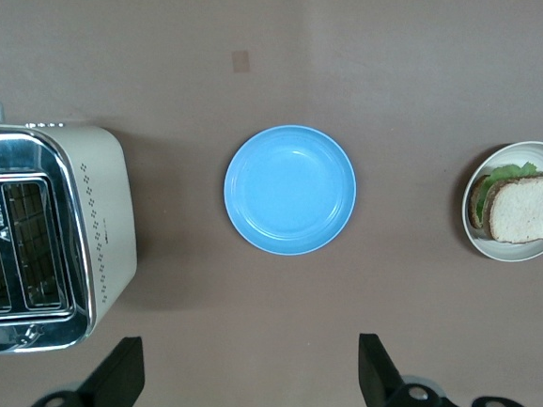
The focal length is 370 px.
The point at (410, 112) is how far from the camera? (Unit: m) Looks like 0.554 m.
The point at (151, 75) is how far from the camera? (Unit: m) Looks like 0.521 m.
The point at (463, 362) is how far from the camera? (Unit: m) Looks like 0.659 m.
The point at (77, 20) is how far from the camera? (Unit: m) Looks like 0.500 m.
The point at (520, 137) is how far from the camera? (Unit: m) Looks like 0.573 m.
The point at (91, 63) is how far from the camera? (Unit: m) Looks like 0.513 m.
